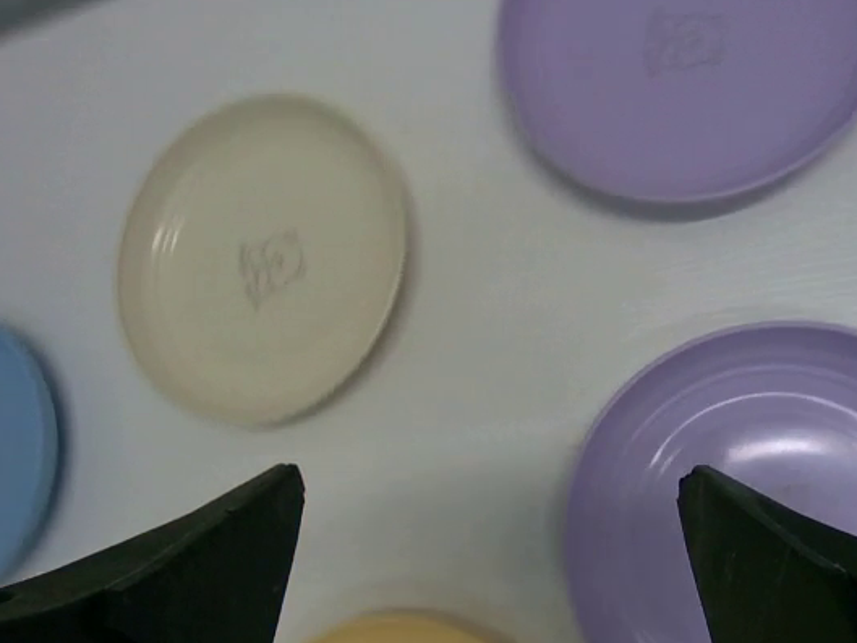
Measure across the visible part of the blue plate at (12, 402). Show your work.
True size ≈ 15.1 cm
Edge pixels: (14, 337), (14, 566)
Size in pixels = 566 - 337 = 229 px
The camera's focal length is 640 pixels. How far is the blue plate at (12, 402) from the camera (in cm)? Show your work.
Distance = focal length × true size / size in pixels = 640 × 15.1 / 229 = 42.2 cm
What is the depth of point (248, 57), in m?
0.416
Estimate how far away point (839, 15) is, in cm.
31.0
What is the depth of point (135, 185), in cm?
43.2
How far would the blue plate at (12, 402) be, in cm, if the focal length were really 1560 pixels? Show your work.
Distance = focal length × true size / size in pixels = 1560 × 15.1 / 229 = 102.9 cm
